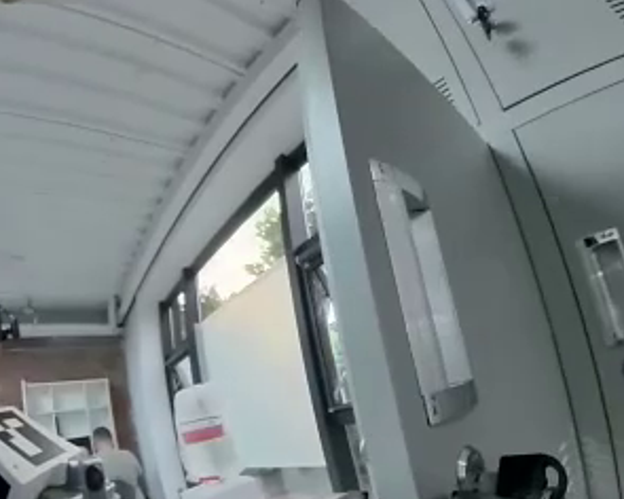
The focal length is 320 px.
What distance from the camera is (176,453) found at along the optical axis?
9.655ft

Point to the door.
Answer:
(379, 132)

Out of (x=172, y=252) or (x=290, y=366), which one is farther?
(x=172, y=252)

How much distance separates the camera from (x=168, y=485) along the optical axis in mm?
2729

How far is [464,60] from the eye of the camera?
0.376m

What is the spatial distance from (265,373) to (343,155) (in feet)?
6.630

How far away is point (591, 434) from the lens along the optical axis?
0.177 meters

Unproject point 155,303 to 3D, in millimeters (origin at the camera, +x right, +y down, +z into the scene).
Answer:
(-1769, 531, 3637)

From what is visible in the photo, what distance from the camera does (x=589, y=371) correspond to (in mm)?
196

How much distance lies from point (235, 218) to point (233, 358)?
1001 millimetres

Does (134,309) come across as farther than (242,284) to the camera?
Yes

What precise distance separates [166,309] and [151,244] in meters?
1.067

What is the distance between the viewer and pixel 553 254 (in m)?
0.248

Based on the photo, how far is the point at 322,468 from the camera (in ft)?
5.210

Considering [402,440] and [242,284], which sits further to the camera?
[242,284]

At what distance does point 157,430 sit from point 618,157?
386.0 centimetres

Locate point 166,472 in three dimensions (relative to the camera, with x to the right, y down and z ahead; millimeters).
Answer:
(-1631, 2092, 2793)

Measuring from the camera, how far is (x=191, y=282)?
3077 mm
